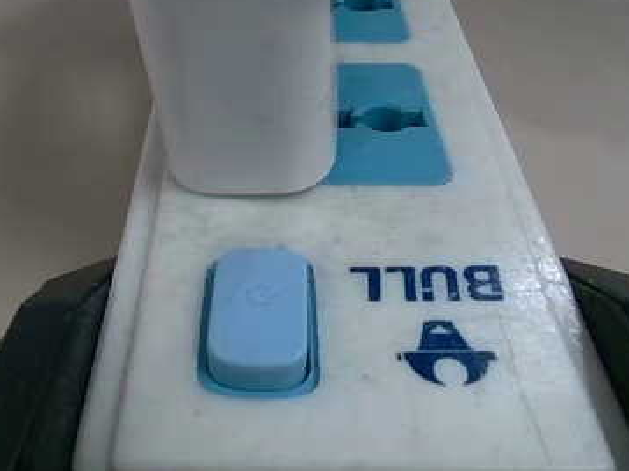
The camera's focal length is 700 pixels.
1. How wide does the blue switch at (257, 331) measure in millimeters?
12
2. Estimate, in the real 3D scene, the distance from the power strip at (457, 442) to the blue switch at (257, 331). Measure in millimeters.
23
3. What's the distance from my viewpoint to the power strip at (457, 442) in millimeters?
69
